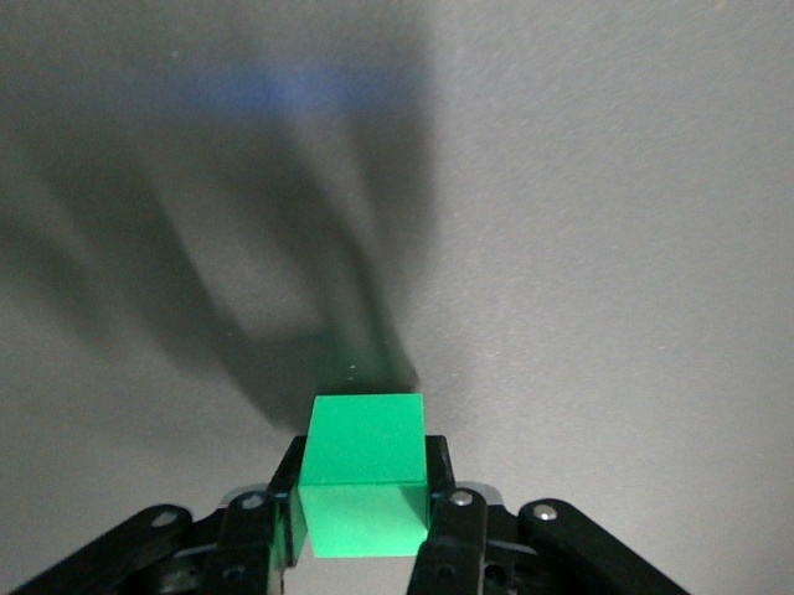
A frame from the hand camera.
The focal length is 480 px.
What's the camera depth reading for the green cube? (Unit: m) Roughly is fine. Answer: 0.13 meters
open gripper how much for the green cube? (Unit: m) Roughly is fine. Answer: 0.03 meters
